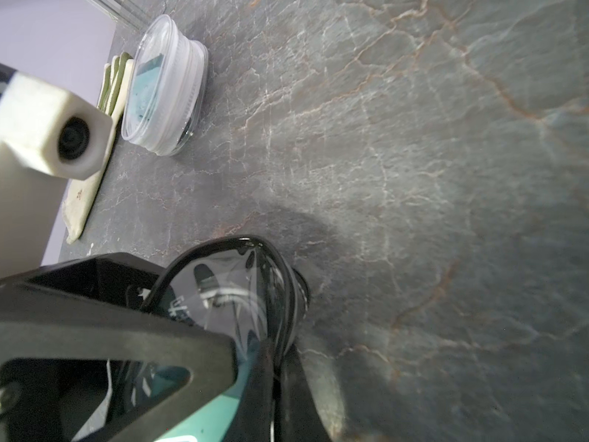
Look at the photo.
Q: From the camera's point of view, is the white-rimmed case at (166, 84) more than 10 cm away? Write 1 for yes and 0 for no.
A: 1
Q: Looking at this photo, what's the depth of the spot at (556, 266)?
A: 7.7 cm
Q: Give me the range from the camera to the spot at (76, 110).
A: 7.7 cm
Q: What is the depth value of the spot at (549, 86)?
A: 8.3 cm
